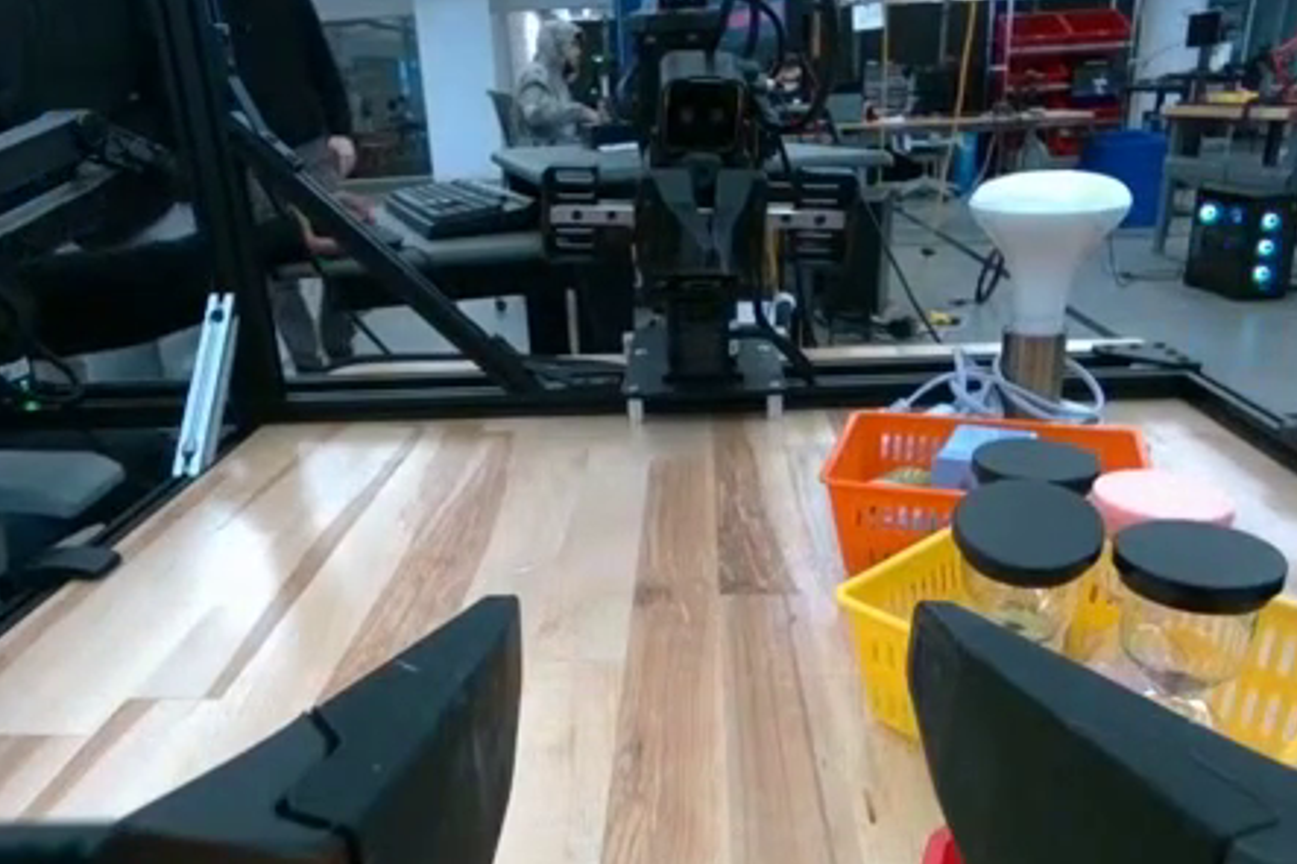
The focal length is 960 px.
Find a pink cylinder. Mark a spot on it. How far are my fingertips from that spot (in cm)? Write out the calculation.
Where the fingertips would meet: pixel (721, 642), depth ≈ 10.9 cm
Pink cylinder: pixel (1143, 496), depth ≈ 32.6 cm
Forward = object depth - fingertip depth = 32.6 - 10.9 = 21.7 cm
Right of the fingertips ≈ 16.6 cm
Down from the fingertips ≈ -1.3 cm
Total distance = √(forward² + right² + down²) = √(21.7² + 16.6² + (-1.3)²) = 27.4 cm
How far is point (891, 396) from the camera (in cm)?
74.7
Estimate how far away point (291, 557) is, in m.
0.543
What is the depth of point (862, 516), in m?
0.470
